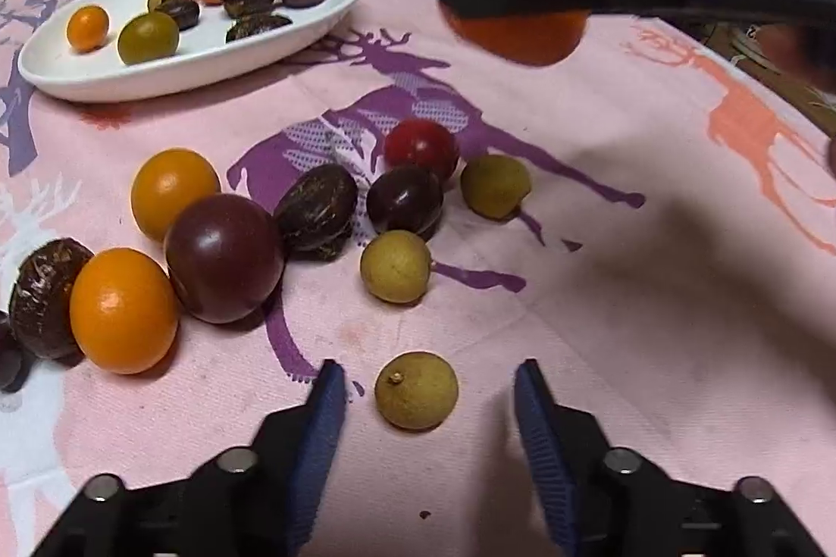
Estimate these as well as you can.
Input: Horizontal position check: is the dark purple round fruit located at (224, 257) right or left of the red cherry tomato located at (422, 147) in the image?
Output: Left
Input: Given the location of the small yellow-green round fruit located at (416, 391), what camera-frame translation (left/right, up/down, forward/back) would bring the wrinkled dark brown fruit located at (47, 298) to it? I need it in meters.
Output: 0.113 m to the right, 0.023 m down, 0.014 m forward
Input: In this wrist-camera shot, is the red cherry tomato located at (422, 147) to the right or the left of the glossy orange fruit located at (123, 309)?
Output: Right
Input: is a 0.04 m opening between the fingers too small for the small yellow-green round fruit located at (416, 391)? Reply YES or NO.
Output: NO
